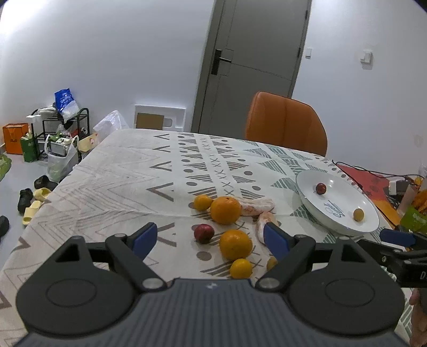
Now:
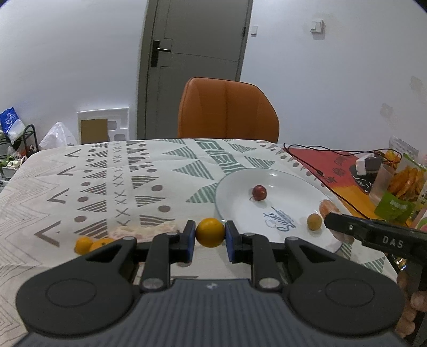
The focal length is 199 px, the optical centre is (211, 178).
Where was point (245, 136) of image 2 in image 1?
[298, 150]
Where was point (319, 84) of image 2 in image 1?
[364, 111]
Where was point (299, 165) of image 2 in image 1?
[346, 176]
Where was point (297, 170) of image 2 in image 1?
[344, 180]
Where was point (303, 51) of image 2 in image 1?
[352, 78]
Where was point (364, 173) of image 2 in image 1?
[395, 193]
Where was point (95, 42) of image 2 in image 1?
[160, 42]
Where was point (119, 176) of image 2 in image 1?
[215, 159]
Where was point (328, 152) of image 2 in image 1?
[366, 172]
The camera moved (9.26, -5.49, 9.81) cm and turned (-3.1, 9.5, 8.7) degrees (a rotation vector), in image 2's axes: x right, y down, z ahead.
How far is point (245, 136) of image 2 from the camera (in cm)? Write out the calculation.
Match in image 1: (298, 150)
Lens distortion: too large to triangulate
Estimated depth ≈ 86.3 cm
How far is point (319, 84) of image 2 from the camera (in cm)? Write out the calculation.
Match in image 1: (364, 111)
Lens distortion: too large to triangulate
Estimated depth ≈ 89.1 cm
